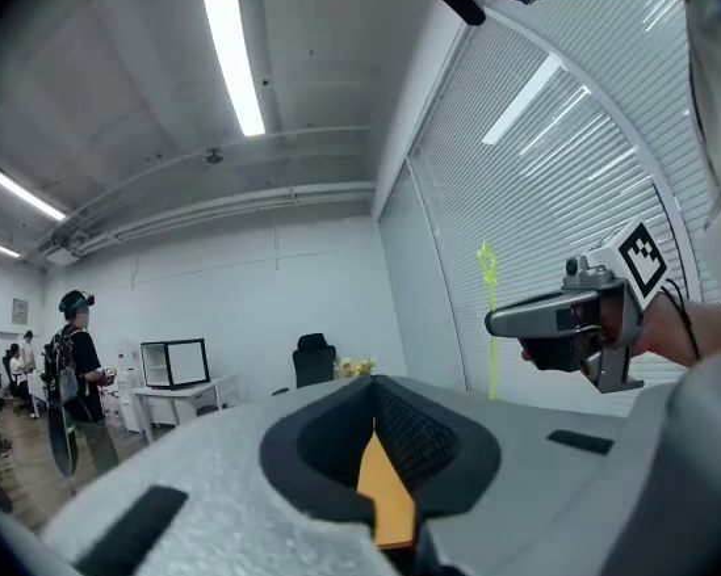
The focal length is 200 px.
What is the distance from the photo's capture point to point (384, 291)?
2524 millimetres

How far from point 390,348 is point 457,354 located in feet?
4.256

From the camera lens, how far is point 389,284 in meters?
2.515

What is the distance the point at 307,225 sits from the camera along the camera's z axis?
2651mm

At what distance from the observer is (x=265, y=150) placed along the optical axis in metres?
2.097

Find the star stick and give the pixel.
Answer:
(493, 373)

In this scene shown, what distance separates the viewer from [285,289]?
8.023 ft

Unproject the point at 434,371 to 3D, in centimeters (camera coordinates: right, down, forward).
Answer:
(62.3, 72.7, 156.9)

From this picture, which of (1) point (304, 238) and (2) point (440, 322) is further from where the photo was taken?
(1) point (304, 238)

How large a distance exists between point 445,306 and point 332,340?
1.530 m

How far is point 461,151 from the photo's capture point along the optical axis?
0.863 meters

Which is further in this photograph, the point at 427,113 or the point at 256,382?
the point at 256,382

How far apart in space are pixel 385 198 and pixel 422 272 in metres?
0.967

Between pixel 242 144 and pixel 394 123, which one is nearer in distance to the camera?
pixel 394 123

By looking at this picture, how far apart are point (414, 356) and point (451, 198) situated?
61.51 inches

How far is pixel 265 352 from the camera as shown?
7.488ft

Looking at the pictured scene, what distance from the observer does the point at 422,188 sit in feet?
4.278

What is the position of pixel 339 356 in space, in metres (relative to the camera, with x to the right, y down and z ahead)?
(-0.259, 0.834, 2.353)
